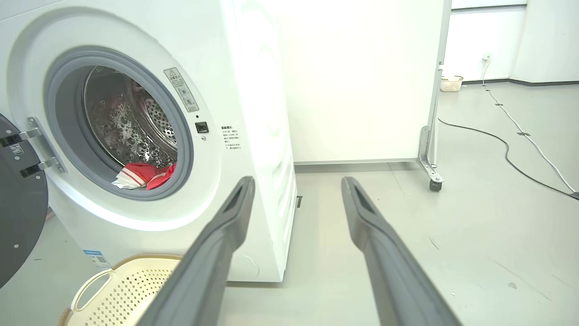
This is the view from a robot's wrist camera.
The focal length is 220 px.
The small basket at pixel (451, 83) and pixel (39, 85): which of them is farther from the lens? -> The small basket at pixel (451, 83).
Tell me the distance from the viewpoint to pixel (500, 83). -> Roughly 96.7 inches.
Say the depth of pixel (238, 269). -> Roughly 23.8 inches.
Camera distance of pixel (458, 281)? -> Roughly 22.9 inches.
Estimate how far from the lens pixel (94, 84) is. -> Roughly 20.3 inches.
